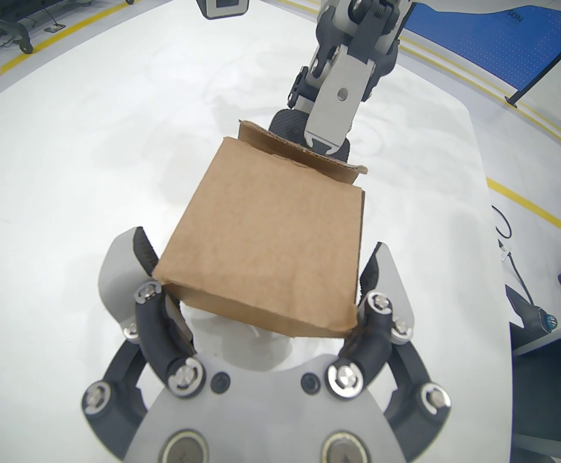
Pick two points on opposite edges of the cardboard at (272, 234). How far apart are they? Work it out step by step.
True size ~ 8.0 cm
Edges: (190, 202), (357, 268)
Size in the image = sqrt((357 - 190)**2 + (268 - 202)**2) = 180 px
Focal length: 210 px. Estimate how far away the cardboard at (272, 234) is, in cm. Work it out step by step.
Distance = focal length * true size / size in the image = 210 * 8.0 / 180 = 9.3 cm
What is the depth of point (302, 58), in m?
0.324
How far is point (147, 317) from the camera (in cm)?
7.3
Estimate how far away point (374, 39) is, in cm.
9.2
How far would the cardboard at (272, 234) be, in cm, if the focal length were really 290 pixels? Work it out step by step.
Distance = focal length * true size / size in the image = 290 * 8.0 / 180 = 12.9 cm
